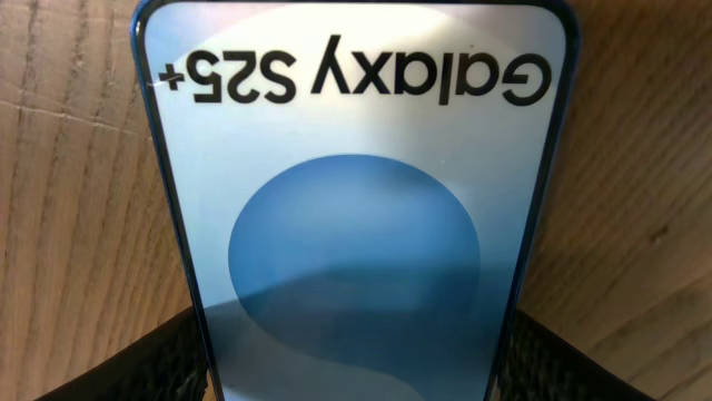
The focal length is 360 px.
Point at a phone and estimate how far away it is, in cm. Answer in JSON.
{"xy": [354, 117], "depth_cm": 6.7}
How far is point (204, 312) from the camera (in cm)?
8.5
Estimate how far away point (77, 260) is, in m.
0.093
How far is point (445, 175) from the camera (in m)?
0.072
